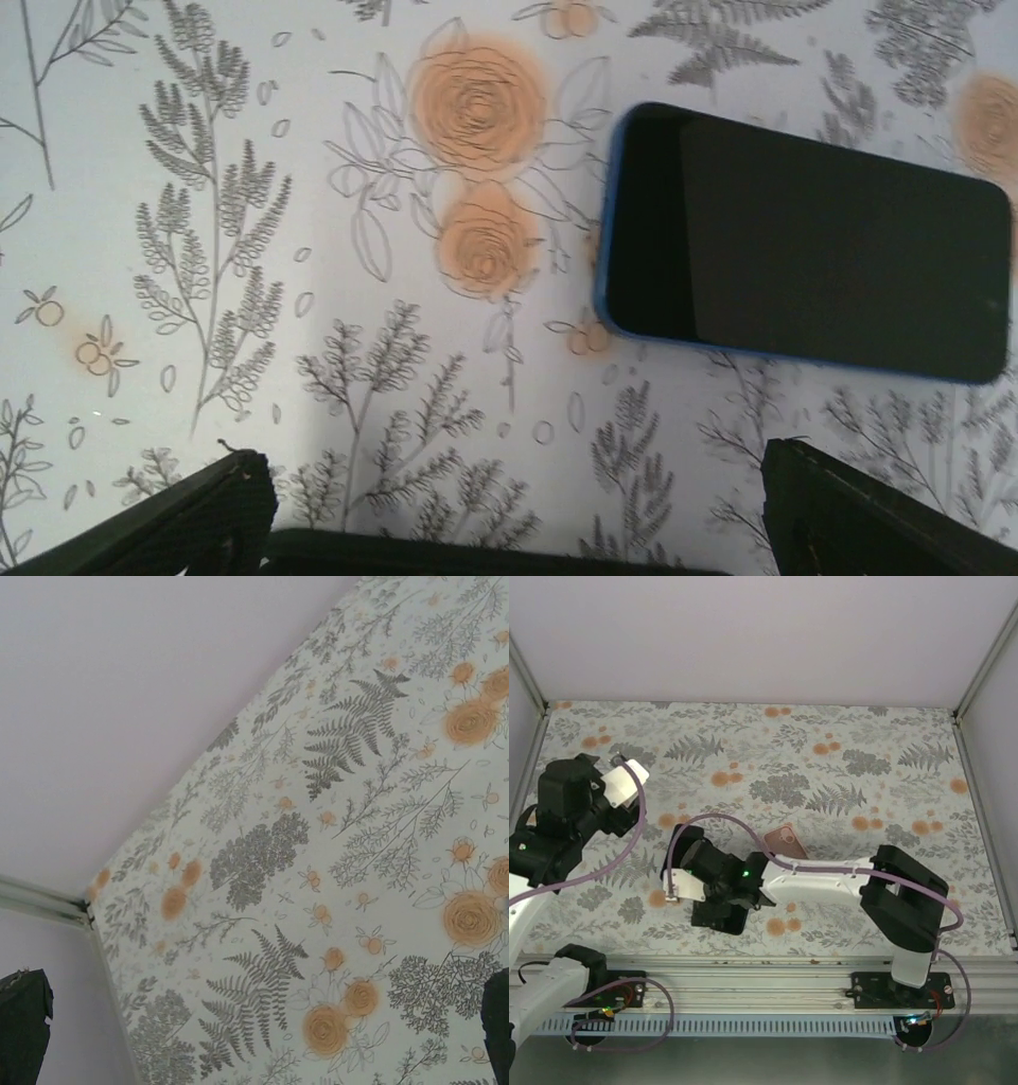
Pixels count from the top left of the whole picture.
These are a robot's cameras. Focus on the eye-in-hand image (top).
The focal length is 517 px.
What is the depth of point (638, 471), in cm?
15.4
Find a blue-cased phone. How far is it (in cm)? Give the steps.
Pixel: (804, 247)
Endpoints: (793, 358), (825, 144)
Size in the image = √((825 − 793)² + (358 − 144)²) = 216 px
Real size ≈ 7.0 cm
Depth = focal length × real size / size in the image = 517 × 7.0 / 216 = 16.8 cm
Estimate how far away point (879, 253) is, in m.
0.167
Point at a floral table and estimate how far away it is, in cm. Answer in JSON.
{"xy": [181, 179], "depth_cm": 13.1}
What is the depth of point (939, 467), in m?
0.178
